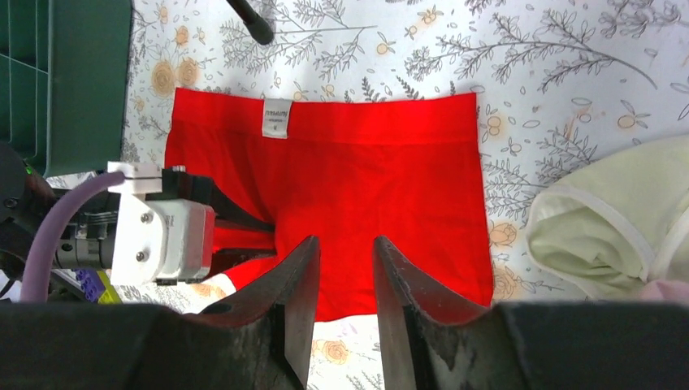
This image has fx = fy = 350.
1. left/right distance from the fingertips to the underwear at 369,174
right 1.9 cm
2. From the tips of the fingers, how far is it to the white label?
22.4 cm
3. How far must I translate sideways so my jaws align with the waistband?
right 6.8 cm
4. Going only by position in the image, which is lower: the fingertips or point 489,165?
the fingertips
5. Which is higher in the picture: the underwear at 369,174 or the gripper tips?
the underwear at 369,174
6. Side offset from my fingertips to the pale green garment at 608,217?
right 16.3 cm
